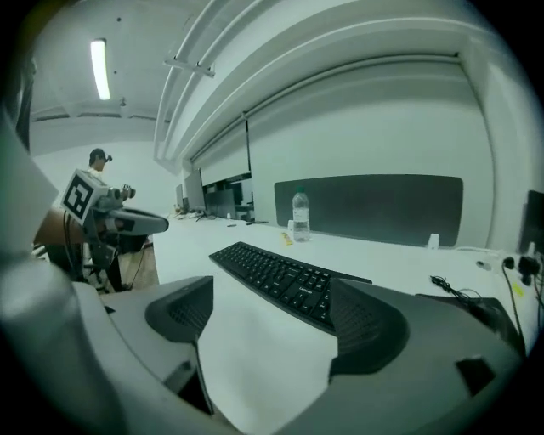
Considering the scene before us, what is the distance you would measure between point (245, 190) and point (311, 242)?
3.245ft

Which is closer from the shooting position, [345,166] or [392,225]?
[392,225]

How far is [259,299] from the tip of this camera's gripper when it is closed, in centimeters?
16.7

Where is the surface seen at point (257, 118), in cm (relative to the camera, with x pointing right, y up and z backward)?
(-13.2, 88.9, -99.7)

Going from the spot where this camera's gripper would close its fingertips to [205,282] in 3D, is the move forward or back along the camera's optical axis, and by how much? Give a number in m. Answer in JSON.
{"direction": "back", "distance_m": 0.035}

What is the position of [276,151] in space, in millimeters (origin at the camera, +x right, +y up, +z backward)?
(33, 509, -945)

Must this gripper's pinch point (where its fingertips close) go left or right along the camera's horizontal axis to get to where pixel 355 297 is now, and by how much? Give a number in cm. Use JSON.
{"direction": "right", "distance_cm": 5.3}

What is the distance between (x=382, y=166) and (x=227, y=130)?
4.979 ft

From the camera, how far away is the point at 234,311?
7.85 inches

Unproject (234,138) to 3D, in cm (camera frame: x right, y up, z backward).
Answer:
(-42.2, 86.4, -125.7)

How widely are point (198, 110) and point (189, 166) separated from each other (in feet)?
4.65

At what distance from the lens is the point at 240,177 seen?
1314 millimetres

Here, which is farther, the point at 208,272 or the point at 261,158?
the point at 261,158

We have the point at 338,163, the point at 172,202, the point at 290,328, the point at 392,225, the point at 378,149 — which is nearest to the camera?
the point at 290,328

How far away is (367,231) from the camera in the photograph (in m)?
0.42

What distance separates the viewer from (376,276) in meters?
0.24

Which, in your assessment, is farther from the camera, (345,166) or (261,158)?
(261,158)

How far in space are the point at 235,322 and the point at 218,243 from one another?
16.16 inches

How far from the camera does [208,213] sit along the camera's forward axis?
4.323ft

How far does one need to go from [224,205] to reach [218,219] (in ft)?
0.52

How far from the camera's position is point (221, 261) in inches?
14.04

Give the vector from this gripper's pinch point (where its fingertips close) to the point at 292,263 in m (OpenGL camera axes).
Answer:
(0.059, -0.068, -0.207)

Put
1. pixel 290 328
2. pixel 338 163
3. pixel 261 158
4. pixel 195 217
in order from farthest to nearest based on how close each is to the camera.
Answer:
pixel 195 217 > pixel 261 158 > pixel 338 163 > pixel 290 328

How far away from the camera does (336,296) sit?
7.2 cm

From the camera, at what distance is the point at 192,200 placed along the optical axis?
125.9cm

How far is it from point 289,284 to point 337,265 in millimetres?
159

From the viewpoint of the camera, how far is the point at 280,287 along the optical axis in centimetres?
23.7
